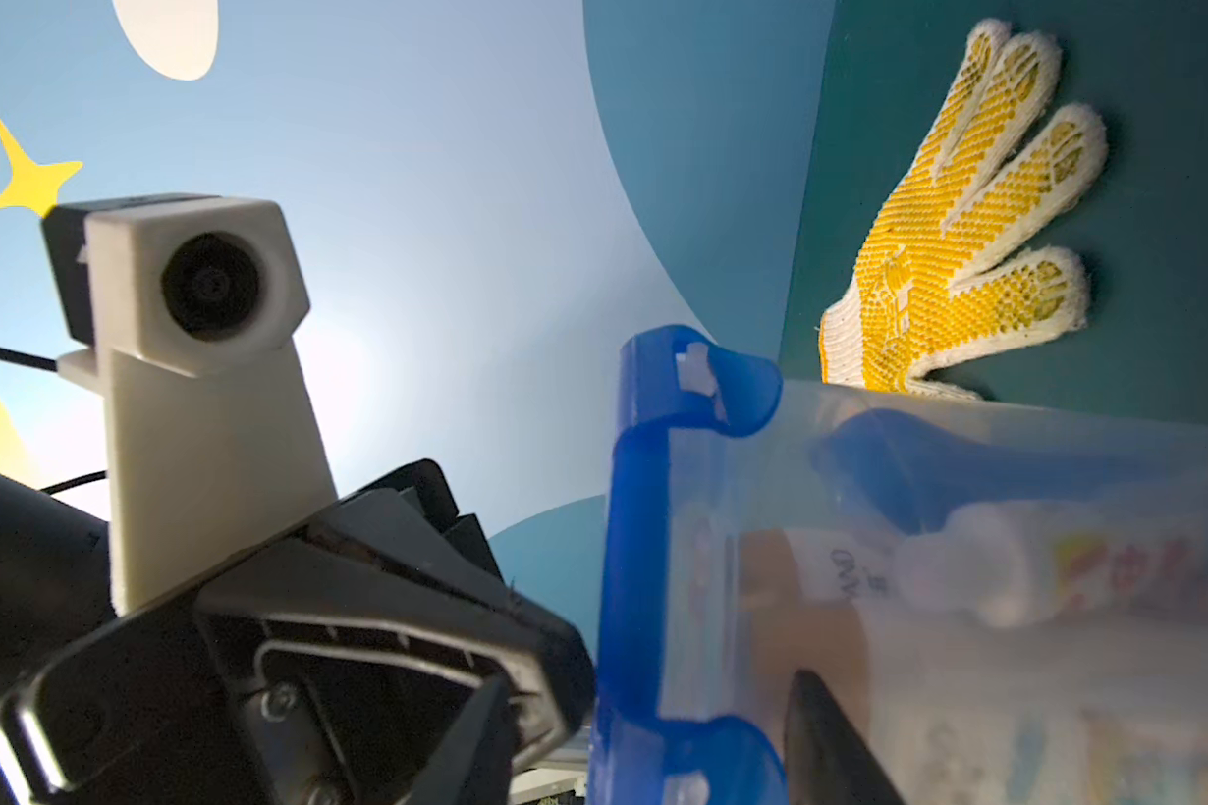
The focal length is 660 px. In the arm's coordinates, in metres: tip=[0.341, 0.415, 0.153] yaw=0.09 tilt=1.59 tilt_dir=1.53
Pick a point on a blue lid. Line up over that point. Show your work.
Blue lid: at (686, 798)
Spot straight below the gripper: (1018, 769)
Gap right in the picture ≈ -0.002 m
Gap up in the picture ≈ -0.009 m
Picture right, in the arm's axes = (cos(yaw), sin(yaw)) = (cos(0.09), sin(0.09)) = (0.996, 0.090)
Picture up, in the arm's axes = (-sin(yaw), cos(yaw)) = (-0.090, 0.996)
Move = gap right × picture right + gap up × picture up = -0.002 × (0.996, 0.090) + (-0.009) × (-0.090, 0.996) = (-0.001, -0.009) m
New position = tip + move = (0.341, 0.415) + (-0.001, -0.009) = (0.340, 0.406) m
Length of the move = √((-0.001)² + (-0.009)²) = 0.009 m
Lined up to begin with (within 0.02 m)? 0.009 < 0.02, so yes
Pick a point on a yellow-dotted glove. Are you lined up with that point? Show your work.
Yellow-dotted glove: at (936, 307)
Spot straight below the gripper: (1018, 769)
Gap right in the picture ≈ 0.018 m (as if seen from straight overhead; perspective puts the point's pixel left of the landing spot)
Gap up in the picture ≈ 0.209 m
Picture right, in the arm's axes = (cos(yaw), sin(yaw)) = (cos(0.09), sin(0.09)) = (0.996, 0.090)
Picture up, in the arm's axes = (-sin(yaw), cos(yaw)) = (-0.090, 0.996)
Move = gap right × picture right + gap up × picture up = 0.018 × (0.996, 0.090) + 0.209 × (-0.090, 0.996) = (-0.001, 0.210) m
New position = tip + move = (0.341, 0.415) + (-0.001, 0.210) = (0.340, 0.625) m
Length of the move = √((-0.001)² + 0.210²) = 0.210 m
Lined up (within 0.02 m)? 0.210 ≥ 0.02, so no
